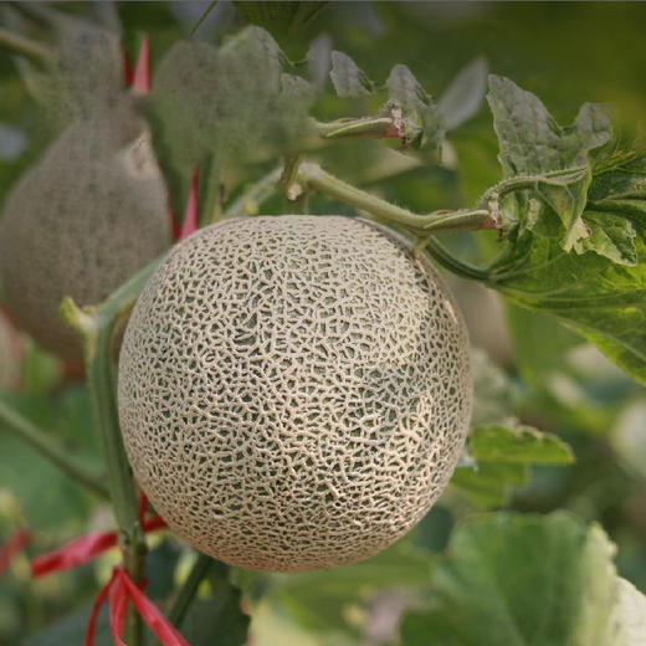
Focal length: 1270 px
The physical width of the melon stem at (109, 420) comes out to 1.0 centimetres.
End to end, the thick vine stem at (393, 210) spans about 7.7 centimetres.
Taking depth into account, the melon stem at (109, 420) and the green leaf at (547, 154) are 21.1 centimetres apart.
